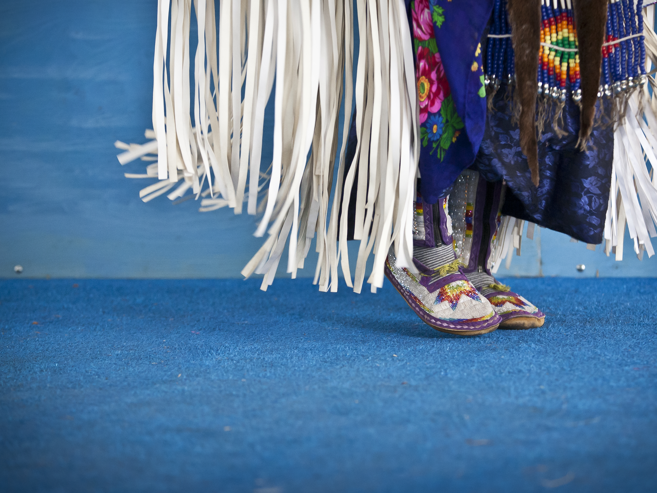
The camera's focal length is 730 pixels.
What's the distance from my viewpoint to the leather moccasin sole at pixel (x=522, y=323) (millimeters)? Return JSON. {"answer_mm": 1224}
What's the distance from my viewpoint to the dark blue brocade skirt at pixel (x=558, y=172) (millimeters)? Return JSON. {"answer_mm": 1214}
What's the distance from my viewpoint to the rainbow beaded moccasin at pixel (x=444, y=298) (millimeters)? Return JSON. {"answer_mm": 1195}
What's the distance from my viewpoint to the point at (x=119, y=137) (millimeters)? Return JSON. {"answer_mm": 1799}
